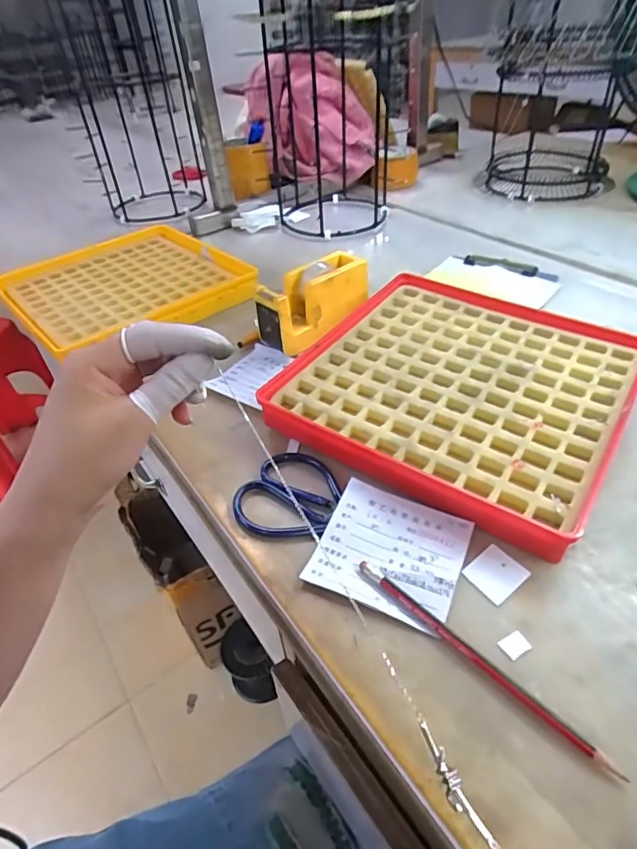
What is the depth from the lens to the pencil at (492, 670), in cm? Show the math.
Edges: (358, 564), (625, 781)
Actual size across the line of sight ≈ 20.1 cm
Size in pixels = √((625 - 358)² + (781 - 564)²) = 344 px
Focal length ≈ 490 px
Distance = focal length × actual size / size in pixels = 490 × 20.1 / 344 = 28.6 cm
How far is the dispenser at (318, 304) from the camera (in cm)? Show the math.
Edges: (258, 332), (368, 275)
Actual size across the line of sight ≈ 13.8 cm
Size in pixels = √((368 - 258)² + (332 - 275)²) = 124 px
Distance = focal length × actual size / size in pixels = 490 × 13.8 / 124 = 54.5 cm
